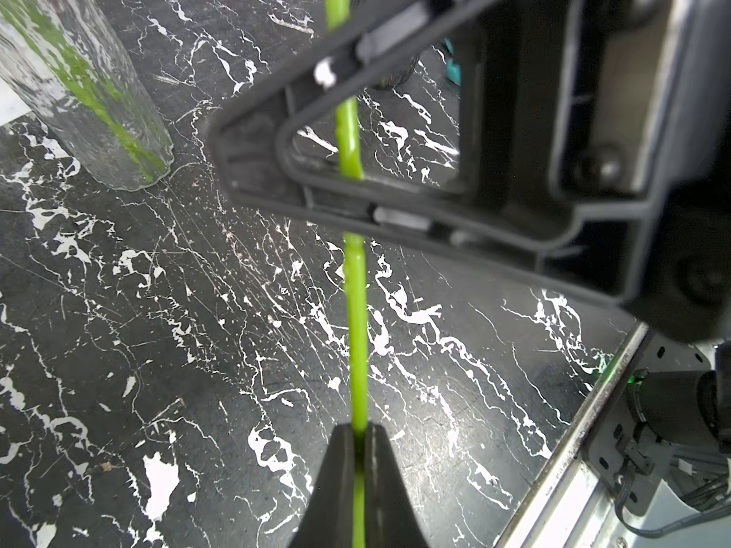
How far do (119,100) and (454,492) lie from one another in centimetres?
40.2

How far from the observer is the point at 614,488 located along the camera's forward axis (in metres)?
0.292

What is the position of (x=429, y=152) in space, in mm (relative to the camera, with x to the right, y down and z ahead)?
(79, -142, 381)

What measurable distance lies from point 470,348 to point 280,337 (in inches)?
7.38

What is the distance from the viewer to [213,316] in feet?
0.904

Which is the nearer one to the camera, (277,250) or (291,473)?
(291,473)

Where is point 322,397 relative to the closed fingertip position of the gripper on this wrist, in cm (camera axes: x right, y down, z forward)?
(-3.7, 5.4, 17.7)

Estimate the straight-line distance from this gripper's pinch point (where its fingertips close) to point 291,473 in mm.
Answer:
196

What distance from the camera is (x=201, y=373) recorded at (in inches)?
10.26

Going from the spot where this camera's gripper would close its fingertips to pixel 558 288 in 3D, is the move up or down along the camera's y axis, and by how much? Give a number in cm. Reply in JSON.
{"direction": "up", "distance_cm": 4.5}

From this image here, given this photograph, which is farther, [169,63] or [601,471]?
[169,63]

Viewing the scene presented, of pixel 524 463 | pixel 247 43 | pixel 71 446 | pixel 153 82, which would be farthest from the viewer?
pixel 247 43

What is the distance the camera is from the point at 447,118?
1.323 feet

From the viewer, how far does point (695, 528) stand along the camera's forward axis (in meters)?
0.300

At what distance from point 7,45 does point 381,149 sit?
0.988ft

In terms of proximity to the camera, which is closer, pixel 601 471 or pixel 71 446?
pixel 71 446

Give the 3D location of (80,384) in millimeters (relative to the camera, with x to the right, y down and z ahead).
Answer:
(-226, 82, 242)

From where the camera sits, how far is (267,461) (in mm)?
251

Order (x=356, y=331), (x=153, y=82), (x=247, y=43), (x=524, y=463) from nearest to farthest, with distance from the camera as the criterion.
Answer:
(x=356, y=331) → (x=524, y=463) → (x=153, y=82) → (x=247, y=43)

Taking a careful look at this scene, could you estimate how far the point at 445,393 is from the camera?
0.296 meters

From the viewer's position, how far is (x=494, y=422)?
11.67 inches

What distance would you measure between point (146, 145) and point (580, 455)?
1.593ft

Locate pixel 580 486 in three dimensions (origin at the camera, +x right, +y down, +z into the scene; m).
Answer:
(0.202, 0.187, 0.294)

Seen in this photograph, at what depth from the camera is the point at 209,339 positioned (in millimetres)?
270

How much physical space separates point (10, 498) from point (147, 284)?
16.0 centimetres

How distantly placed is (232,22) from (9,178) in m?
0.291

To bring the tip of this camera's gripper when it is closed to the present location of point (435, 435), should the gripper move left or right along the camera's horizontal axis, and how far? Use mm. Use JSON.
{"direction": "right", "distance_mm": 64}
